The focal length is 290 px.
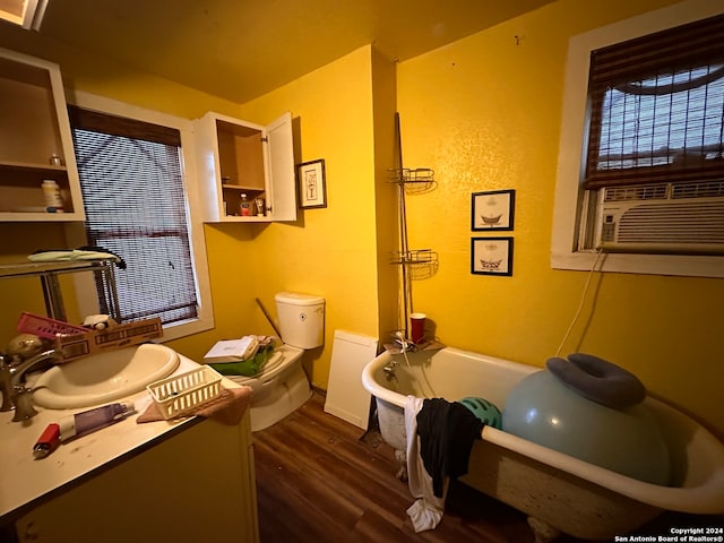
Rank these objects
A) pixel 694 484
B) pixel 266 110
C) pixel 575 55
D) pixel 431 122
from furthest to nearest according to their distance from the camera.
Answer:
pixel 266 110 > pixel 431 122 > pixel 575 55 > pixel 694 484

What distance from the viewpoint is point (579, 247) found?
1.54 meters

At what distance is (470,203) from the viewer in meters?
1.80

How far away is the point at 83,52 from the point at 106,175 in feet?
2.26

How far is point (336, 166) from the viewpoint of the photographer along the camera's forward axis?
6.53ft

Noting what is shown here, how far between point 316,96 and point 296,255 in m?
1.16

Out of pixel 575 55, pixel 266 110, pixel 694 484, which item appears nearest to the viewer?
pixel 694 484

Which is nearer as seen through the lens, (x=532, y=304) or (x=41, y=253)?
(x=41, y=253)

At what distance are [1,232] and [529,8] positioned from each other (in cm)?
293

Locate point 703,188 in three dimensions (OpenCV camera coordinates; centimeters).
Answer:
(148, -36, 124)

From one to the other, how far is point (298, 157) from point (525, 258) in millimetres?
1724

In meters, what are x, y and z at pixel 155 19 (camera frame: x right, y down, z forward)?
(-1.05, -1.28, 1.46)

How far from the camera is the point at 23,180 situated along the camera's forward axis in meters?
1.51

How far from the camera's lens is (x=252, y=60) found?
184 cm

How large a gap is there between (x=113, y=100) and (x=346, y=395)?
2446mm

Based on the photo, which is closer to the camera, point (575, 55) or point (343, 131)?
point (575, 55)

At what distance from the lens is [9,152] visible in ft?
4.71

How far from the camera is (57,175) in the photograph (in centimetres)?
157

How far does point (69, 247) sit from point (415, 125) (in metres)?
2.23

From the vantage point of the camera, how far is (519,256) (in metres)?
1.69

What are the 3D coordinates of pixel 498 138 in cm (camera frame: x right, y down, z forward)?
(79, -77, 166)

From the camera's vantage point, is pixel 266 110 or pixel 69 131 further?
pixel 266 110

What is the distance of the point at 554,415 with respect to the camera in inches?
46.4
